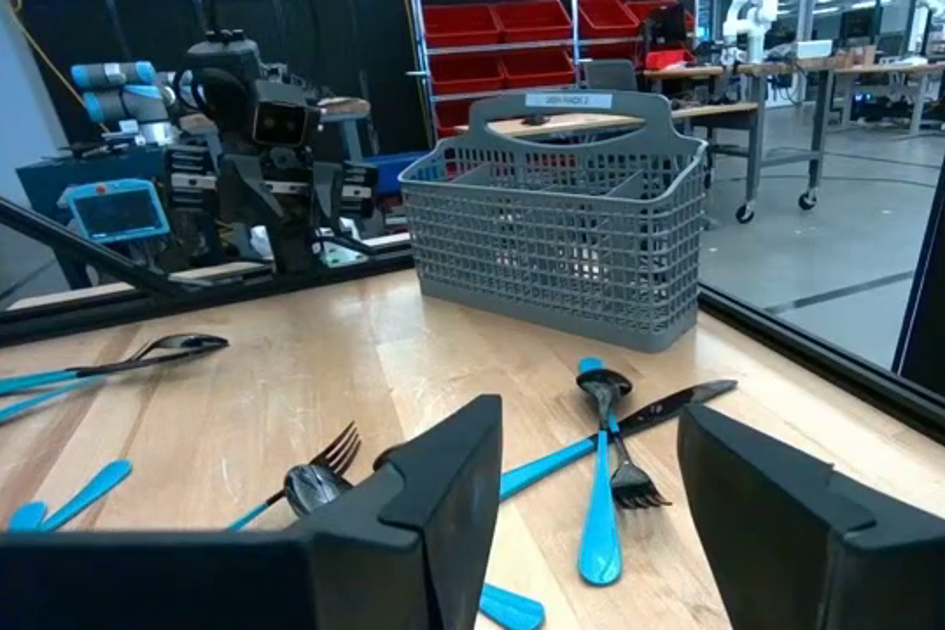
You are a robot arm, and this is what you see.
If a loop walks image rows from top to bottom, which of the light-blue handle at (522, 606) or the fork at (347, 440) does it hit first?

the fork

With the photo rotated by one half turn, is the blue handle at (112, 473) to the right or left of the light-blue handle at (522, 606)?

right

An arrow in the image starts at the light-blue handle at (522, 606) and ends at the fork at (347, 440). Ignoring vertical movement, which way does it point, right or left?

left

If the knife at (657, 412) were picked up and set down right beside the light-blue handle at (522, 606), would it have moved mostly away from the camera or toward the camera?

toward the camera

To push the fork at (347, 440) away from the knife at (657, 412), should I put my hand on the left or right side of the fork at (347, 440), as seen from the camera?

right

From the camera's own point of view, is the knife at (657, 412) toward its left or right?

right

